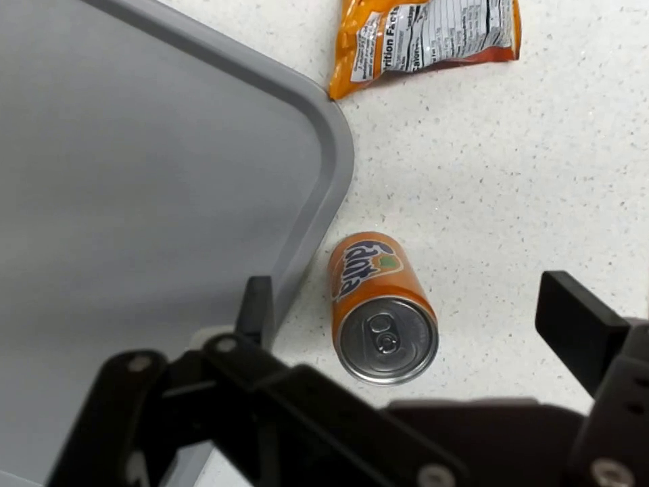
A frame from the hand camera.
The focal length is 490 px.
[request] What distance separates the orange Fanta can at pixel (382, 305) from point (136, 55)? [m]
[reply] 0.215 m
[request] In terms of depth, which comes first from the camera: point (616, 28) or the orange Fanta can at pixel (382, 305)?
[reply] The orange Fanta can at pixel (382, 305)
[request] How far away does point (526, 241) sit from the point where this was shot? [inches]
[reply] 13.8 in
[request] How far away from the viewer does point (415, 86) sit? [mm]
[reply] 315 mm
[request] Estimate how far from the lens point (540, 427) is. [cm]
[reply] 8.8 cm
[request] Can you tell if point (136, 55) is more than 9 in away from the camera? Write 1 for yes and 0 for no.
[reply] 1
